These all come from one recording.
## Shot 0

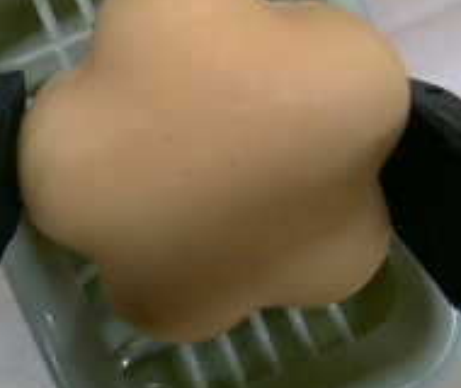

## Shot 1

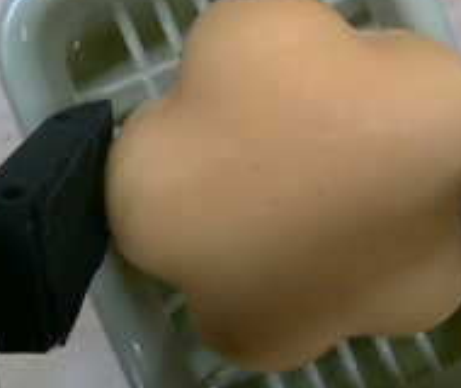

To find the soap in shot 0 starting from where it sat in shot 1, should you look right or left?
left
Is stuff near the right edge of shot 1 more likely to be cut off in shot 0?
no
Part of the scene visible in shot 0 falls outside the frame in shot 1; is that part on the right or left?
right
